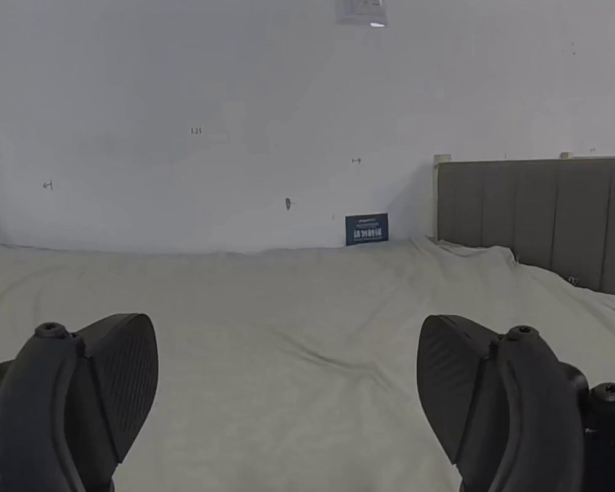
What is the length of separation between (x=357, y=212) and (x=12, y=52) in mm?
1639

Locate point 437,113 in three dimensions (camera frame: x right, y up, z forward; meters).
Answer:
(0.556, 0.529, 1.335)

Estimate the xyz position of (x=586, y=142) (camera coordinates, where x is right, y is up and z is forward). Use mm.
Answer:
(1569, 463, 1501)

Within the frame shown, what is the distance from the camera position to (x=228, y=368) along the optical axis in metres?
0.54

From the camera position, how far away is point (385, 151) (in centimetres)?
133.2

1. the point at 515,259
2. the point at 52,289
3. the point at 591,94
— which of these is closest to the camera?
the point at 52,289

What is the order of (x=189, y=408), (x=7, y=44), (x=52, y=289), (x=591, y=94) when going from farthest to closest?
1. (x=591, y=94)
2. (x=7, y=44)
3. (x=52, y=289)
4. (x=189, y=408)

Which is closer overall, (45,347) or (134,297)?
(45,347)

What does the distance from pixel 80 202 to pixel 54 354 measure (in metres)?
1.39

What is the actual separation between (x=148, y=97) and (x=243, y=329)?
0.97 meters

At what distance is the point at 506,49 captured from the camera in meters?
1.32

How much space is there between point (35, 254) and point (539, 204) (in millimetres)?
1562

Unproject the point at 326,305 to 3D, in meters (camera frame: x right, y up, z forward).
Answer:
(0.041, -0.131, 0.770)

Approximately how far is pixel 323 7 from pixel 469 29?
2.295 ft

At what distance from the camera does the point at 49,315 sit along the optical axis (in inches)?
24.17

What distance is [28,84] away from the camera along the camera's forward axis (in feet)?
3.37

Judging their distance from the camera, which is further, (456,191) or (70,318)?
(456,191)

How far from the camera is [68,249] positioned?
121.1cm

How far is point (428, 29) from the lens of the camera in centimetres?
124.9

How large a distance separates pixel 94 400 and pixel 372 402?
44.3 cm

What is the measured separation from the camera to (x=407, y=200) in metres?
1.39

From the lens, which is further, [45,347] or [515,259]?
[515,259]

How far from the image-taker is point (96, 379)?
0.245 ft
